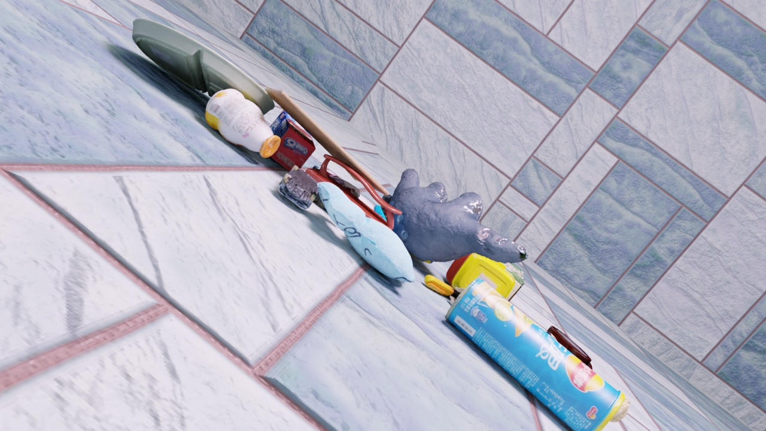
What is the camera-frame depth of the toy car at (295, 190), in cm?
71.5
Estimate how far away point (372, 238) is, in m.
0.663
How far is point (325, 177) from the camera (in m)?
0.756
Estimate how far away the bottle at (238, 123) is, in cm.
75.2
